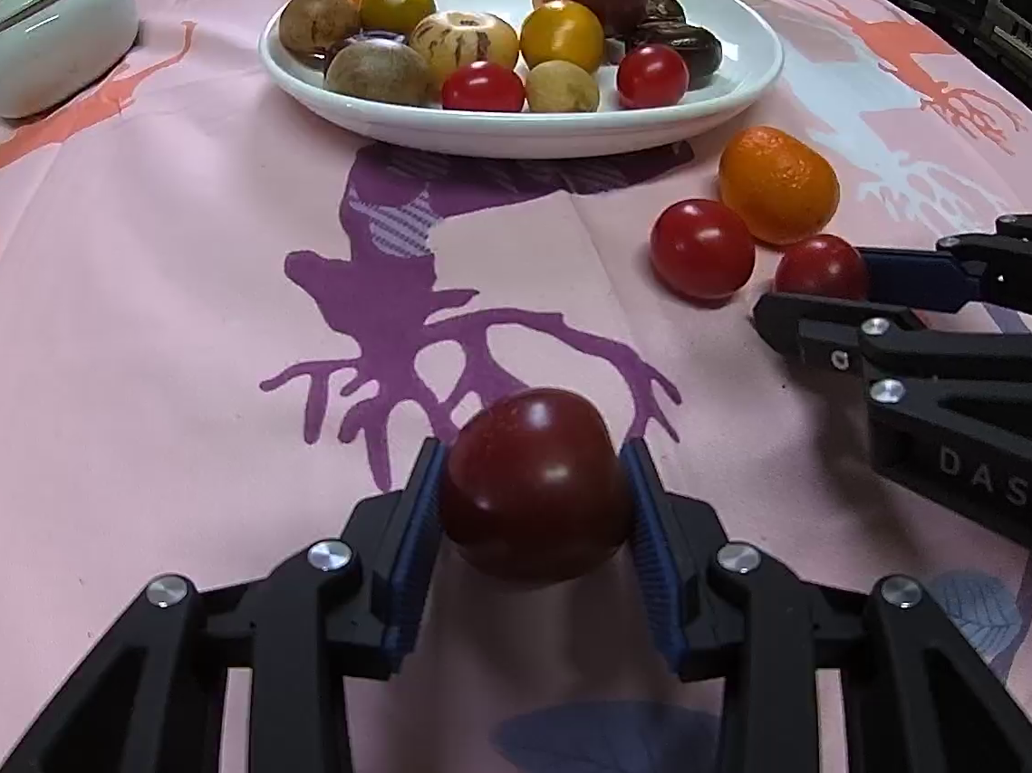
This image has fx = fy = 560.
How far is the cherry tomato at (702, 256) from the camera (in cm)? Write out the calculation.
Actual size ≈ 3.0 cm
Edges: (702, 199), (702, 299)
Apparent size = 299 − 199 = 100 px
Distance from the camera = focal length × actual size / apparent size = 560 × 3.0 / 100 = 16.8 cm
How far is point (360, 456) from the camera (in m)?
0.129
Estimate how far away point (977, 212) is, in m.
0.204
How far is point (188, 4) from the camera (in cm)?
32.7
